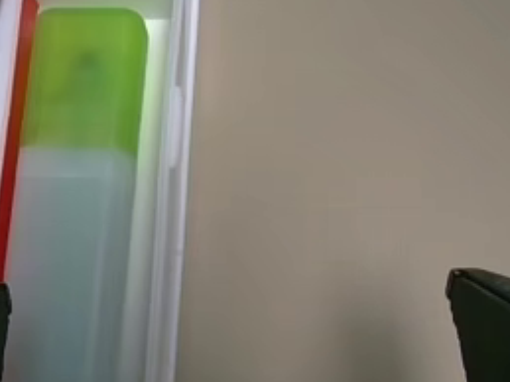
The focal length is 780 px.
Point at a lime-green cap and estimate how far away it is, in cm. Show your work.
Pixel: (87, 65)
Edge pixels: (29, 72), (143, 83)
Apparent span = sqrt((143 - 29)^2 + (83 - 72)^2) = 115 px
Actual span ≈ 2.6 cm
Depth = focal length * actual span / apparent span = 780 * 2.6 / 115 = 17.6 cm
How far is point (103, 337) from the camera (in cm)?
16.2
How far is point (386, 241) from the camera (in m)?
0.170
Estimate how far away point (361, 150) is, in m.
0.176
